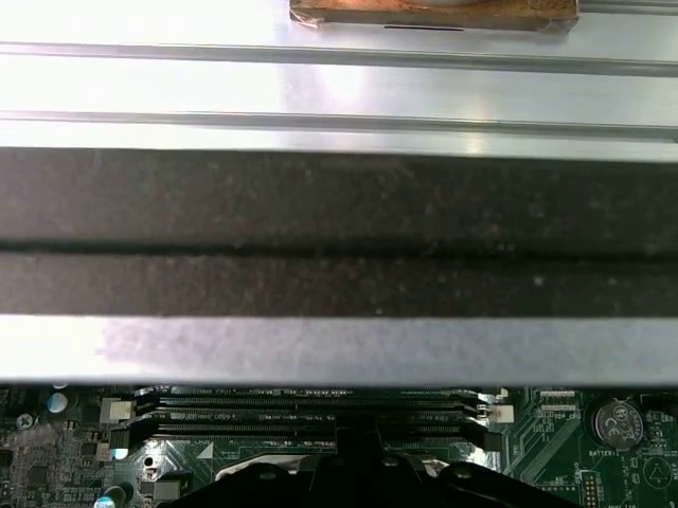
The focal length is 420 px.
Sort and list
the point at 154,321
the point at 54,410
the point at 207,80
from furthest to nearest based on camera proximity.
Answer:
the point at 207,80 > the point at 54,410 > the point at 154,321

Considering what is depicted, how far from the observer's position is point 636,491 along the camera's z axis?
0.563ft

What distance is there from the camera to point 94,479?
165mm

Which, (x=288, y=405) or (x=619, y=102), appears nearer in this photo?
(x=288, y=405)

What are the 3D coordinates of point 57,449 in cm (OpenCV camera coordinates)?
(-11.3, 7.6, 16.7)

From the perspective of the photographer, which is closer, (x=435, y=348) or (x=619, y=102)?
(x=435, y=348)

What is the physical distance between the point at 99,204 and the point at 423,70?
22.9 centimetres

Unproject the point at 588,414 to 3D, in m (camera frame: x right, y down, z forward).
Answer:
(0.105, 0.065, 0.174)

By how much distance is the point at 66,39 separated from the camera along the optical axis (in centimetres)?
22.2

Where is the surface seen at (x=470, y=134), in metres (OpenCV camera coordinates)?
(0.070, -0.067, 0.224)

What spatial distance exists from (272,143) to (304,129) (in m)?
0.02

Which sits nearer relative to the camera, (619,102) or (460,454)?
(460,454)

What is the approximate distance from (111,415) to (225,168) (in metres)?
0.15

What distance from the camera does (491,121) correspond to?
225mm

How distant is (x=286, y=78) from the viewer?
0.736 ft

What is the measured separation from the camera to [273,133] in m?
0.22

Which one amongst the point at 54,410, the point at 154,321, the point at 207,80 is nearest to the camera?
the point at 154,321

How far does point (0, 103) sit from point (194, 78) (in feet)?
0.33

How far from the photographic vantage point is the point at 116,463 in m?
0.17

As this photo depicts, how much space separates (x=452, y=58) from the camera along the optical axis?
0.750ft

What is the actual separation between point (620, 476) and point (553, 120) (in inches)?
6.90

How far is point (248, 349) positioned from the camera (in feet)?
0.11

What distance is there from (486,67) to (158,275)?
0.24 m
